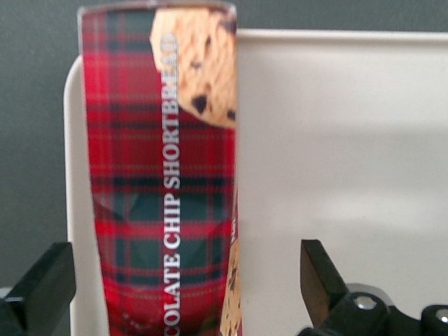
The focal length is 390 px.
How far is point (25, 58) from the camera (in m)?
0.189
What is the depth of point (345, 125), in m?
0.190
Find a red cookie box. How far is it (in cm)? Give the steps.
Location: (161, 173)
Edge pixels: (90, 177), (234, 175)
Apparent span = sqrt((234 - 90)^2 + (177 - 175)^2) = 144 px
True span ≈ 4.5 cm
Depth = focal length * true span / apparent span = 390 * 4.5 / 144 = 12.2 cm
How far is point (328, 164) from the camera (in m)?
0.192
